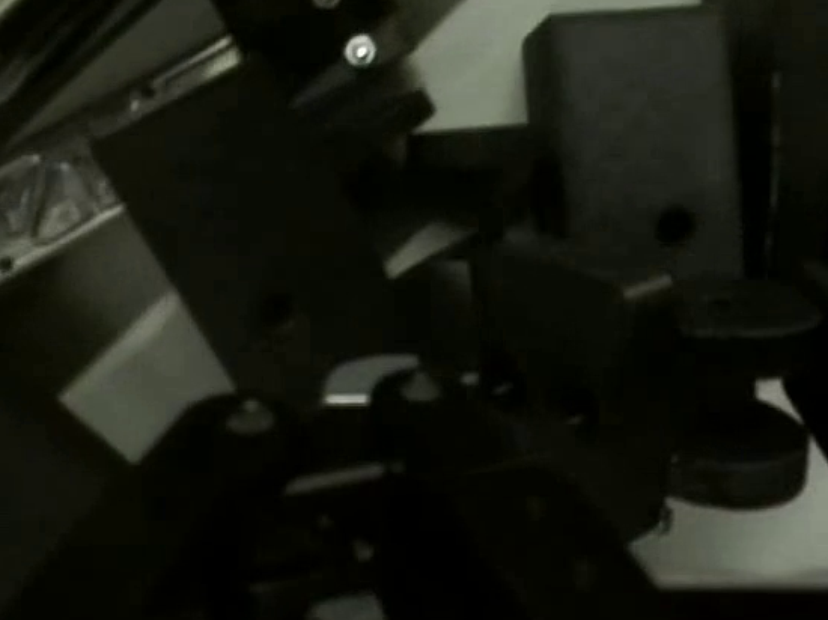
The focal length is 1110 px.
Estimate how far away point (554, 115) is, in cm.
18.7
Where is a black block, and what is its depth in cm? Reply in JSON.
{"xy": [628, 75], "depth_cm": 18.5}
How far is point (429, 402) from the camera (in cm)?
12.1
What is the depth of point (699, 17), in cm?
18.5
